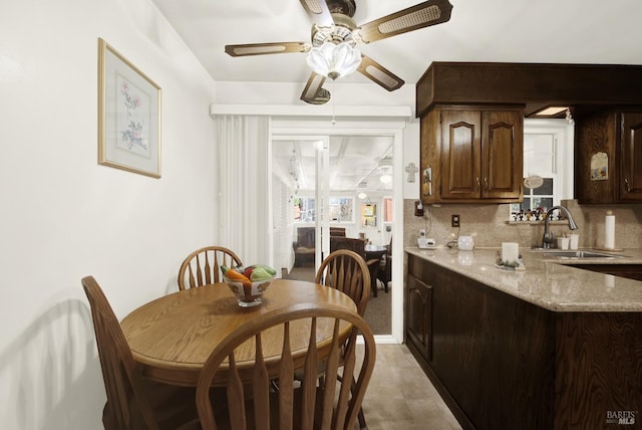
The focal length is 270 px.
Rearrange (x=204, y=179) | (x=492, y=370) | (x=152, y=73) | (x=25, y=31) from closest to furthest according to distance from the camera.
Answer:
(x=25, y=31) < (x=492, y=370) < (x=152, y=73) < (x=204, y=179)

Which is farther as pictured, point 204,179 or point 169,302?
point 204,179

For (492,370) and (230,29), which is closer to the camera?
(492,370)

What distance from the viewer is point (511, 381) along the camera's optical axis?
3.81 ft

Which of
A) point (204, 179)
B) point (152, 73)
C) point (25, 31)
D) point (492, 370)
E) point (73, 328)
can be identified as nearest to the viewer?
point (25, 31)

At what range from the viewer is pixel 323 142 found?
2676mm

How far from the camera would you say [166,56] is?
1.77 metres

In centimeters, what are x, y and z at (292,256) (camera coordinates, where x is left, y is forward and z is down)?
(52, 495, 76)

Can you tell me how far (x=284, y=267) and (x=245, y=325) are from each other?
335cm

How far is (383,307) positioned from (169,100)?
3.17m

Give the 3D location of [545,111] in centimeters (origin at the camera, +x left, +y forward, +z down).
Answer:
(-209, 253, -97)

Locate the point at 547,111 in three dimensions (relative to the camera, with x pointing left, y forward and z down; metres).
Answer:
(-2.11, 2.54, -0.97)

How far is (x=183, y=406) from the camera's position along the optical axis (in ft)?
3.38

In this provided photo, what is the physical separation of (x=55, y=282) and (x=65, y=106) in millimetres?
671

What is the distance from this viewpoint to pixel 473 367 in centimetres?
145

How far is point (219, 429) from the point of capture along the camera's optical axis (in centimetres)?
90

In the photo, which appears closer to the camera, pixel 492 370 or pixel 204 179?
pixel 492 370

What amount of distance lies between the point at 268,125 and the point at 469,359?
232 cm

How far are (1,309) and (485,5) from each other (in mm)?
2593

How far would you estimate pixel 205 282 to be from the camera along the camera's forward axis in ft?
6.91

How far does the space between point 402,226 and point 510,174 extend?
38.7 inches

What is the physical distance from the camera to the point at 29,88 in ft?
3.03

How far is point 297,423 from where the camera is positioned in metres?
0.92
